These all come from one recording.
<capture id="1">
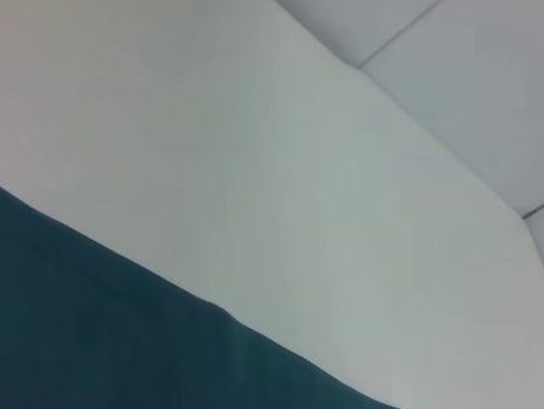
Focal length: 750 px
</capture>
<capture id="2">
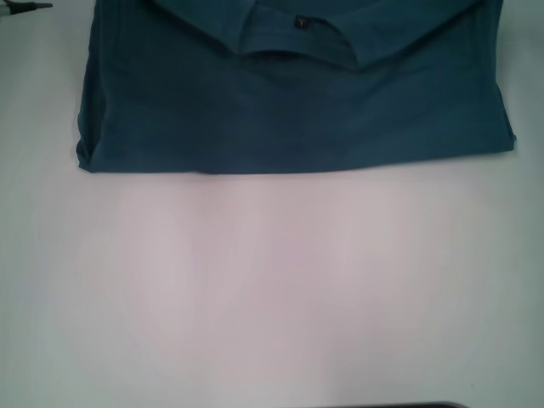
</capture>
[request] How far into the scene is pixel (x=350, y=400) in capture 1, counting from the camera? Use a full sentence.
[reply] From the lens, pixel (x=350, y=400) in capture 1 is about 50.3 cm away.
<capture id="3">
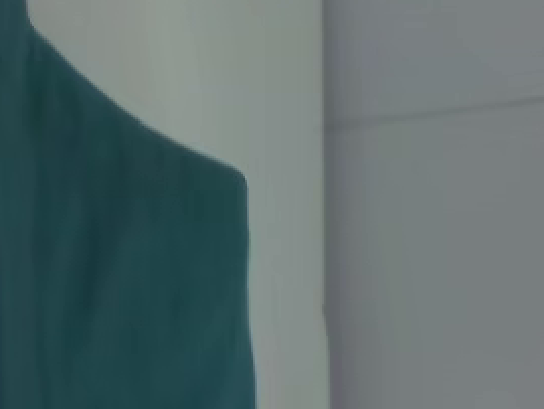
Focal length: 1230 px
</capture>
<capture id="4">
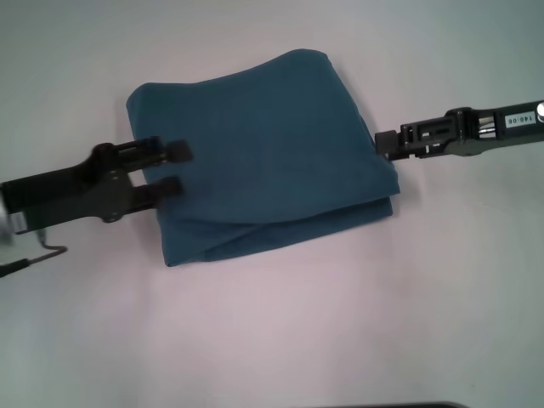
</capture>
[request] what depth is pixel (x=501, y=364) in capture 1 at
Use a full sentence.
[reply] The depth of pixel (x=501, y=364) in capture 1 is 74.8 cm.
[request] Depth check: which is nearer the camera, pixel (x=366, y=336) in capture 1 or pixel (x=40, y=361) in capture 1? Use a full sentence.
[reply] Between pixel (x=366, y=336) in capture 1 and pixel (x=40, y=361) in capture 1, the one more in the foreground is pixel (x=40, y=361) in capture 1.
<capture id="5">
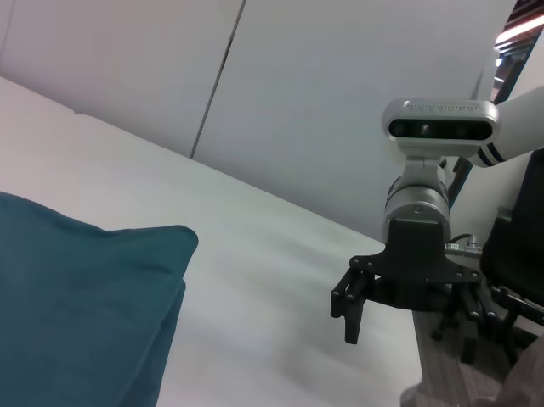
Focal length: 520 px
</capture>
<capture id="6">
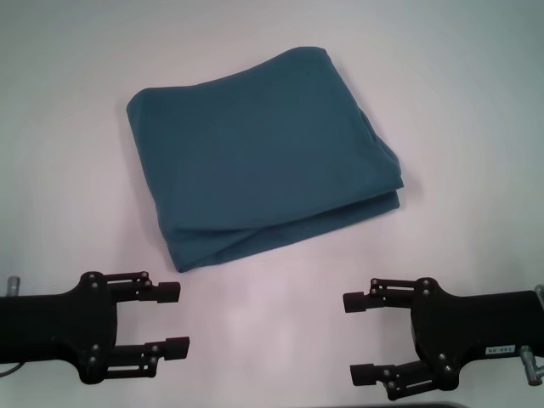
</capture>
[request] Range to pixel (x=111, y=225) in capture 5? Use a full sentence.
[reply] The distance between the lens and pixel (x=111, y=225) in capture 5 is 51.7 cm.
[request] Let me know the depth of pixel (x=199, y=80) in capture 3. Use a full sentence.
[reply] As far as I can tell, pixel (x=199, y=80) in capture 3 is 58.5 cm from the camera.
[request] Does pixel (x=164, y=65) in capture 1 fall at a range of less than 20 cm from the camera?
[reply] No
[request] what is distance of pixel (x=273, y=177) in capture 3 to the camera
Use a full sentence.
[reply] The camera sees pixel (x=273, y=177) in capture 3 at a depth of 76.8 cm.
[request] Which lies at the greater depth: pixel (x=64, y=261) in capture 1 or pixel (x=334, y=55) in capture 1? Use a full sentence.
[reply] Between pixel (x=64, y=261) in capture 1 and pixel (x=334, y=55) in capture 1, the one lying at greater depth is pixel (x=334, y=55) in capture 1.
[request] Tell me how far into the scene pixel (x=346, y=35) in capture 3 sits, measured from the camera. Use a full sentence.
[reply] Pixel (x=346, y=35) in capture 3 lies at roughly 107.7 cm from the camera.
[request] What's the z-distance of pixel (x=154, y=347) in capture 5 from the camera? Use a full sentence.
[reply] Along the camera's viewing axis, pixel (x=154, y=347) in capture 5 is 34.7 cm out.
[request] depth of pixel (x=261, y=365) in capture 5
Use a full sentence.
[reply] The distance from the camera to pixel (x=261, y=365) in capture 5 is 38.7 cm.
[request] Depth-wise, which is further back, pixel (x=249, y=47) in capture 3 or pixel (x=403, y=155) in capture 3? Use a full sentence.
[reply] Given pixel (x=249, y=47) in capture 3 and pixel (x=403, y=155) in capture 3, the farther one from the lens is pixel (x=403, y=155) in capture 3.
